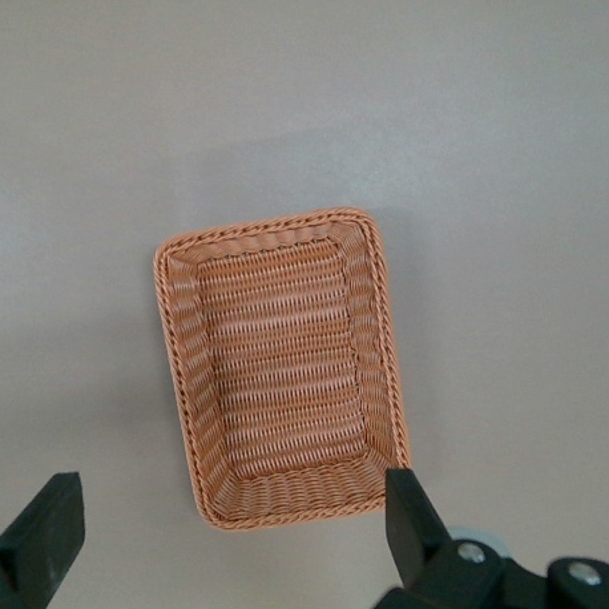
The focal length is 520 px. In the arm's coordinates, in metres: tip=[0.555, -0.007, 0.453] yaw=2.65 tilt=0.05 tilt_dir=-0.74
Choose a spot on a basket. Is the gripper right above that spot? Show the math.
Basket: pixel (275, 309)
Where the gripper would land: (275, 303)
Error right in the image ≈ 0.000 m
Error up in the image ≈ -0.006 m
Image right, in the arm's axes = (cos(yaw), sin(yaw)) = (cos(2.65), sin(2.65)) = (-0.882, 0.472)
Image up, in the arm's axes = (-sin(yaw), cos(yaw)) = (-0.472, -0.882)
Move = error right · image right + error up · image up = 0.000 · (-0.882, 0.472) + (-0.006) · (-0.472, -0.882) = (0.003, 0.005) m
Target = tip + move = (0.555, -0.007) + (0.003, 0.005) = (0.558, -0.002) m
Distance to move = √(0.003² + 0.005²) = 0.006 m
Lined up (within 0.02 m)? 0.006 < 0.02, so yes
